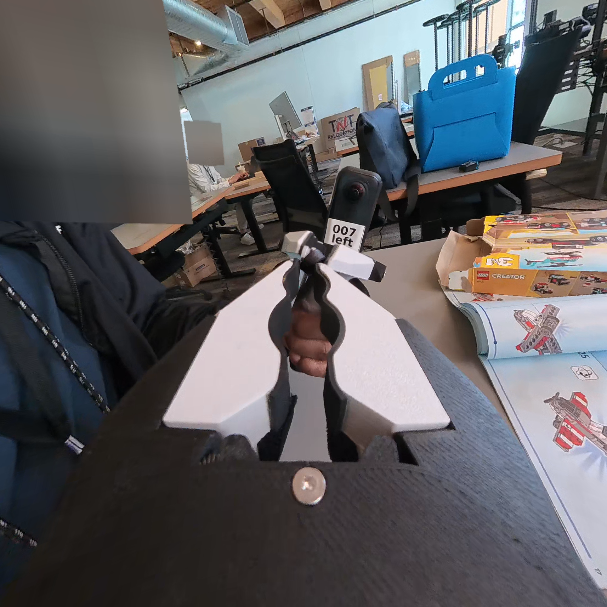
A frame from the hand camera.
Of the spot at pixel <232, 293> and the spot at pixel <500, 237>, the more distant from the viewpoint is the spot at pixel <232, 293>.
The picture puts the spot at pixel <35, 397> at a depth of 22 cm.
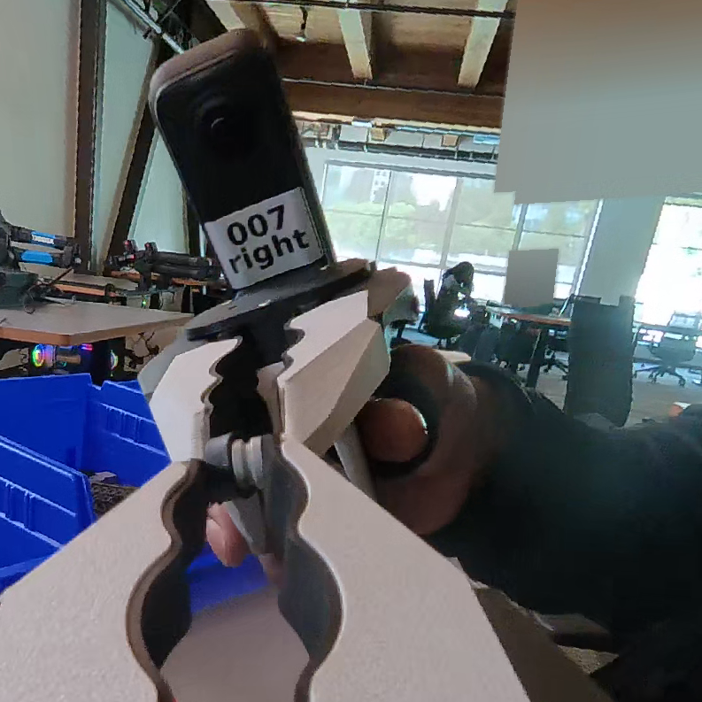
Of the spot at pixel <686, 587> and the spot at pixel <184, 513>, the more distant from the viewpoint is the spot at pixel <686, 587>.
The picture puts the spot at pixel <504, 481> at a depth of 33 cm.
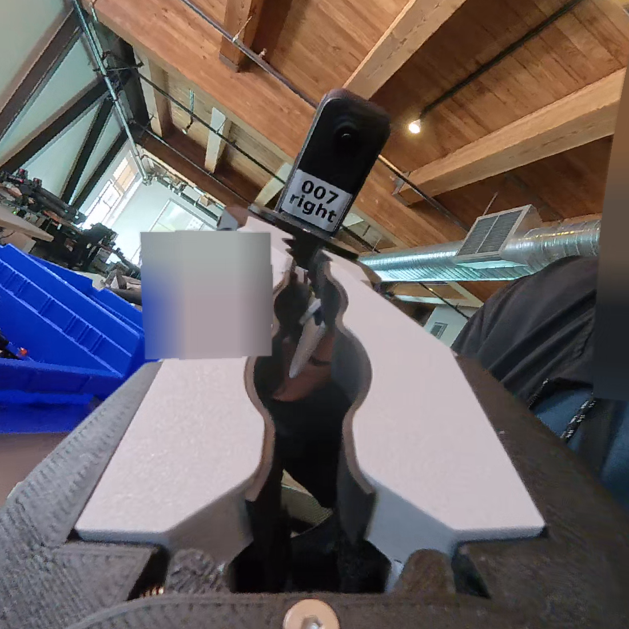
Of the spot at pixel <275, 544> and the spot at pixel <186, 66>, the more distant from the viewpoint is the spot at pixel <186, 66>.
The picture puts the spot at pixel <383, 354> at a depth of 10 cm.
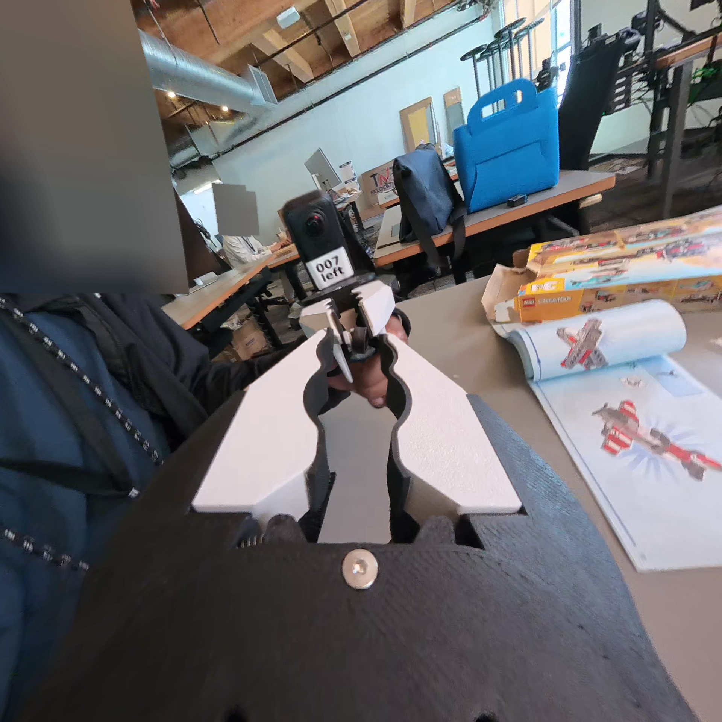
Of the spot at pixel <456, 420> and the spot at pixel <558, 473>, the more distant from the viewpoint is the spot at pixel <558, 473>.
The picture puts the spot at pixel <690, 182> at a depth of 243 cm.
